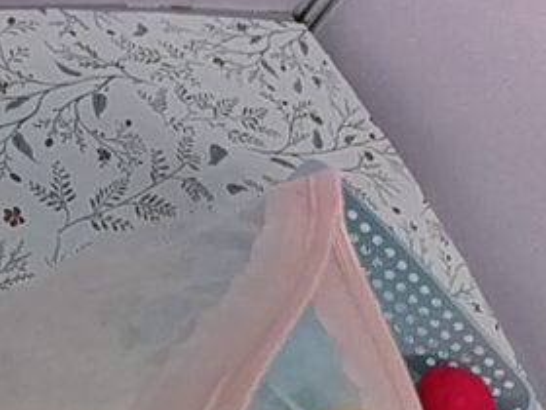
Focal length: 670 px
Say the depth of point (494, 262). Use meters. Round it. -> 0.80m
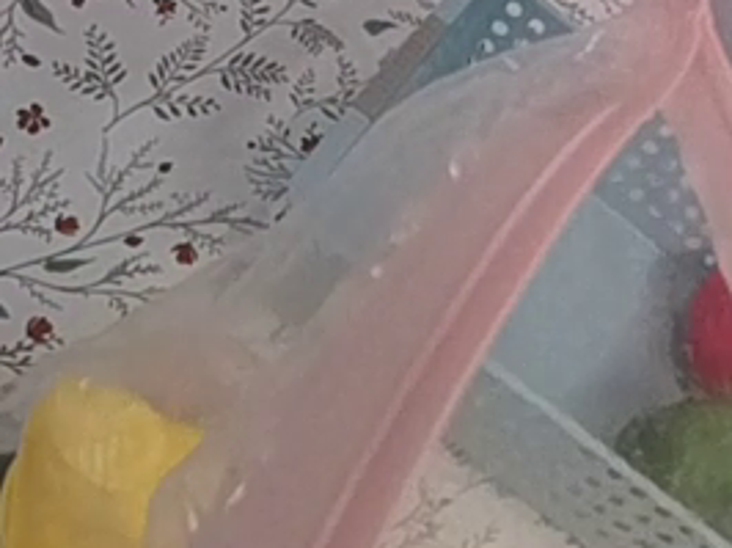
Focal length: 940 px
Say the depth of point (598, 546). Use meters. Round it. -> 0.41m
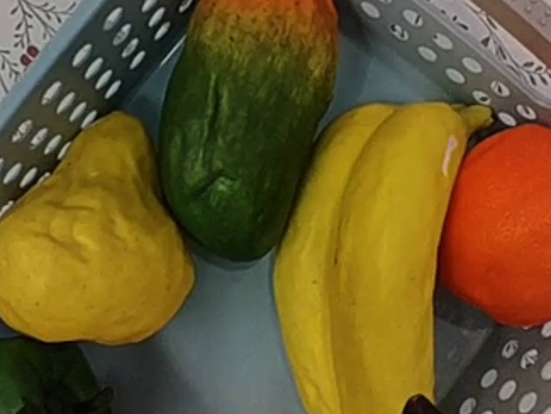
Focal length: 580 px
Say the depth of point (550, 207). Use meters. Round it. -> 0.17m
